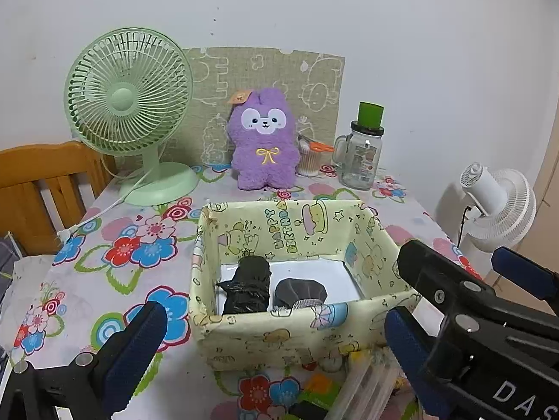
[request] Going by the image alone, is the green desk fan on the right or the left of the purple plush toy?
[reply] left
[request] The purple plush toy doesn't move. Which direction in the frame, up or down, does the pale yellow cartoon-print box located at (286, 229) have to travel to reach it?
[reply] up
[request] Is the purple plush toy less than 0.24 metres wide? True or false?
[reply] true
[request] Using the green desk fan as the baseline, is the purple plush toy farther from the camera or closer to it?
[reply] farther
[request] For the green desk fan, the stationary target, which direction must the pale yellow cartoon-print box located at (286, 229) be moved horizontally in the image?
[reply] left
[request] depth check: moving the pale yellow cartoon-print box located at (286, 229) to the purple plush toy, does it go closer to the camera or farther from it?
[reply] farther
